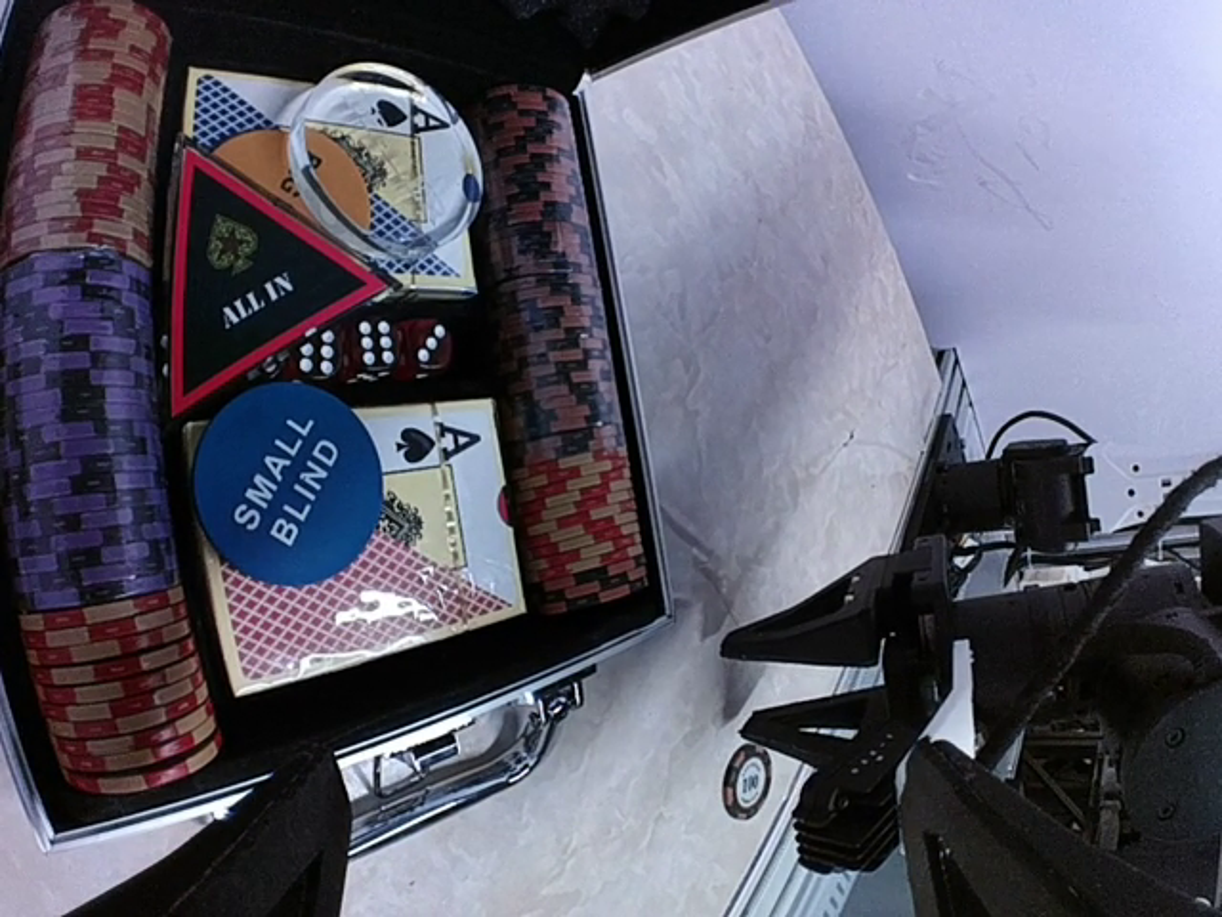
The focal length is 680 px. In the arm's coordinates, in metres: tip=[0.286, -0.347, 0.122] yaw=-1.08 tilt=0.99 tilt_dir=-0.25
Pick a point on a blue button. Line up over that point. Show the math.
Blue button: at (287, 459)
Going straight down, the gripper lands at: (377, 718)
Error right in the picture ≈ -0.025 m
Error up in the picture ≈ 0.061 m
Picture right, in the arm's axes = (cos(yaw), sin(yaw)) = (cos(-1.08), sin(-1.08)) = (0.471, -0.882)
Picture up, in the arm's axes = (-sin(yaw), cos(yaw)) = (0.882, 0.471)
Move = error right · picture right + error up · picture up = -0.025 · (0.471, -0.882) + 0.061 · (0.882, 0.471) = (0.042, 0.051) m
Goal = tip + move = (0.286, -0.347) + (0.042, 0.051) = (0.328, -0.296) m
Length of the move = √(0.042² + 0.051²) = 0.066 m
Lined up before the move (within 0.02 m)? 0.066 ≥ 0.02, so no
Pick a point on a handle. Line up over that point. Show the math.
Handle: at (396, 788)
Going straight down, the gripper lands at: (377, 718)
Error right in the picture ≈ 0.019 m
Error up in the picture ≈ -0.028 m
Picture right, in the arm's axes = (cos(yaw), sin(yaw)) = (cos(-1.08), sin(-1.08)) = (0.471, -0.882)
Picture up, in the arm's axes = (-sin(yaw), cos(yaw)) = (0.882, 0.471)
Move = error right · picture right + error up · picture up = 0.019 · (0.471, -0.882) + (-0.028) · (0.882, 0.471) = (-0.016, -0.030) m
Goal = tip + move = (0.286, -0.347) + (-0.016, -0.030) = (0.270, -0.377) m
Length of the move = √((-0.016)² + (-0.030)²) = 0.034 m
Lined up before the move (within 0.02 m)? 0.034 ≥ 0.02, so no
